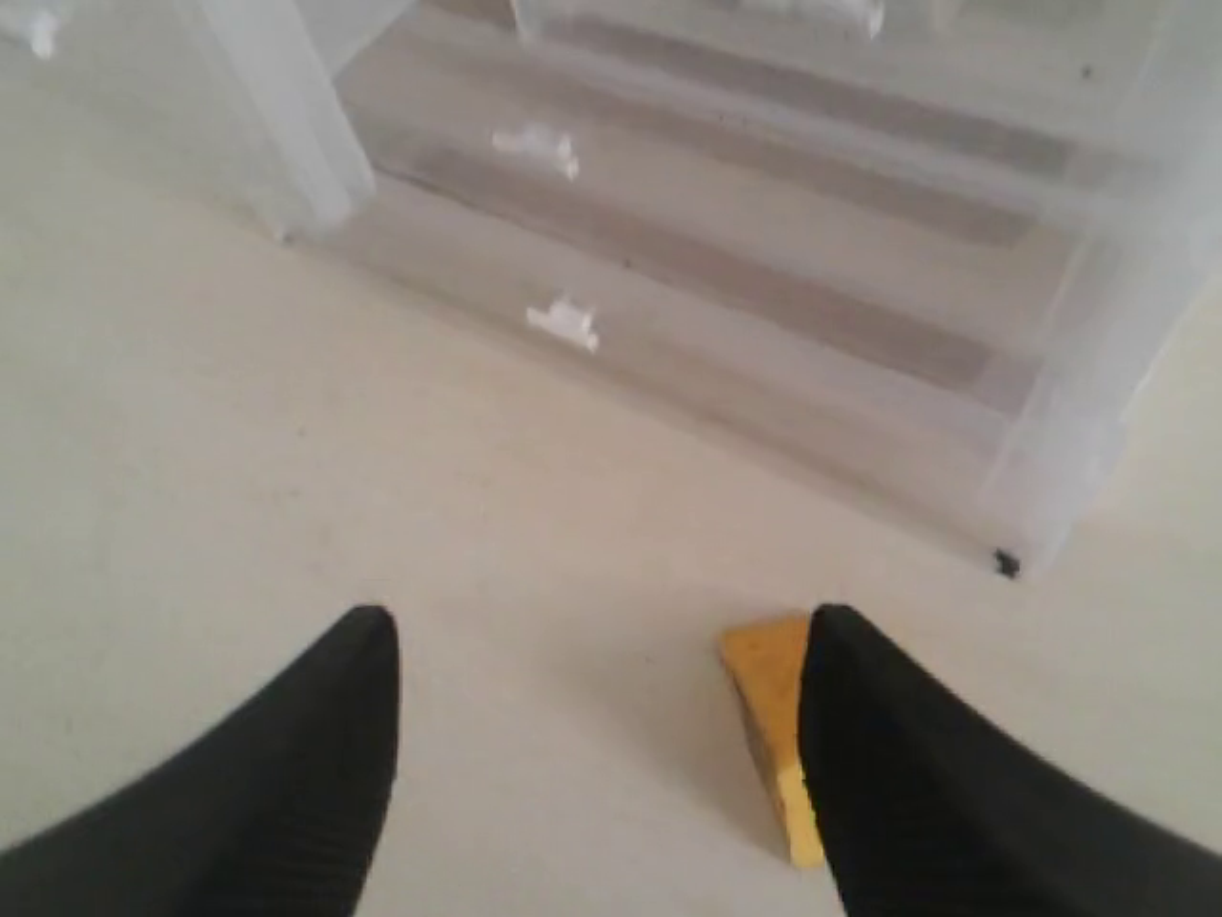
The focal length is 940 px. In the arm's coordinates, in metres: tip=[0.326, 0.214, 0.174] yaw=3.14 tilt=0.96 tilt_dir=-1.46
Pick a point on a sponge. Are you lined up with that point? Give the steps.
Sponge: at (774, 736)
Spot straight below the gripper: (695, 880)
Error right in the picture ≈ 0.025 m
Error up in the picture ≈ 0.031 m
Picture right, in the arm's axes = (cos(yaw), sin(yaw)) = (cos(3.14), sin(3.14)) = (-1.000, 0.002)
Picture up, in the arm's axes = (-sin(yaw), cos(yaw)) = (-0.002, -1.000)
Move = error right · picture right + error up · picture up = 0.025 · (-1.000, 0.002) + 0.031 · (-0.002, -1.000) = (-0.025, -0.031) m
New position = tip + move = (0.326, 0.214) + (-0.025, -0.031) = (0.301, 0.183) m
Length of the move = √((-0.025)² + (-0.031)²) = 0.040 m
Lined up (within 0.02 m)? 0.040 ≥ 0.02, so no
